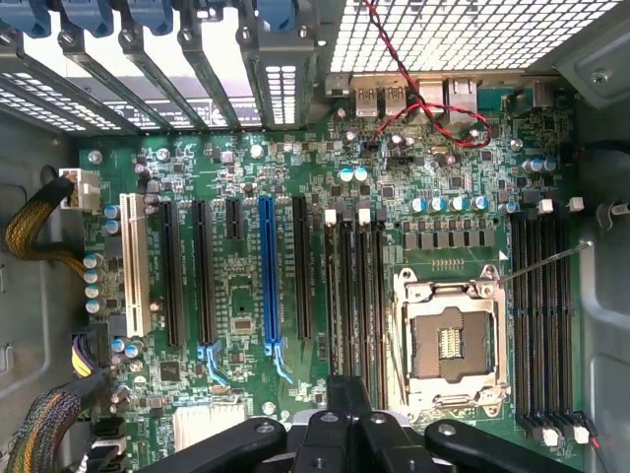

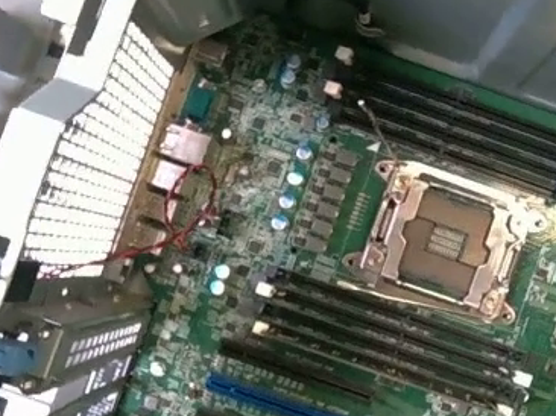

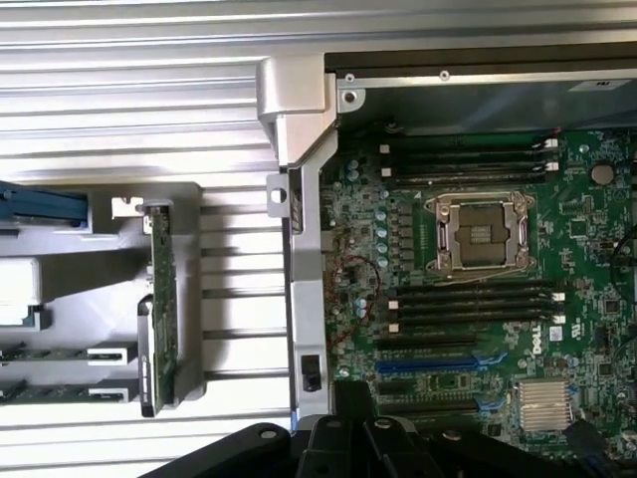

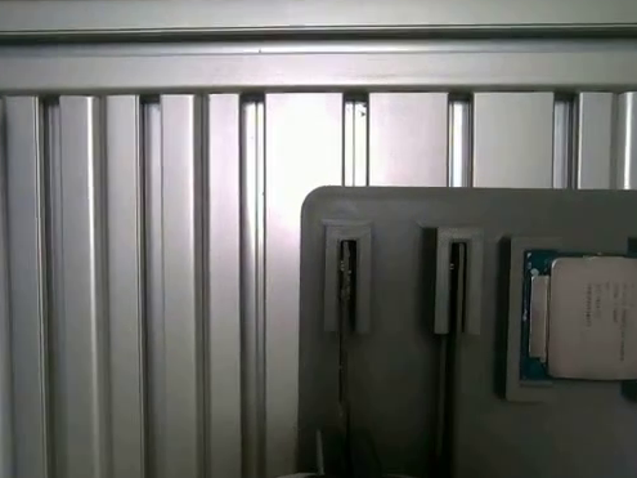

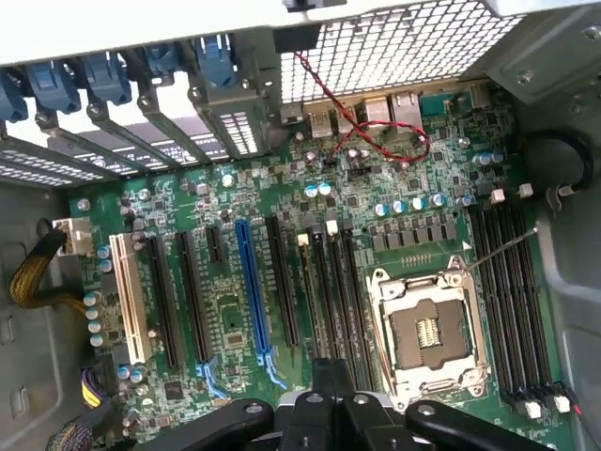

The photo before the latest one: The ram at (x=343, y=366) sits 0.188m from the camera.
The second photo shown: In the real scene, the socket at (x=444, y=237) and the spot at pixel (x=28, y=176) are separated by 0.217m, point to point.
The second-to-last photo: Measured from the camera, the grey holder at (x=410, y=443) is 0.190m away.
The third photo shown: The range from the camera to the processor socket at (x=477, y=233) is 0.356m.
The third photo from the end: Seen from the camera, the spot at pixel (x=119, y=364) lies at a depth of 0.347m.
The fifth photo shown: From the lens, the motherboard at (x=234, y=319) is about 0.257m away.
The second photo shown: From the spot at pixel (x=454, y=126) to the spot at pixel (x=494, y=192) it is 0.044m.
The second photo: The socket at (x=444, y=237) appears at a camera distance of 0.329m.
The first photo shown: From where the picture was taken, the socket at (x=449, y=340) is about 0.255m away.
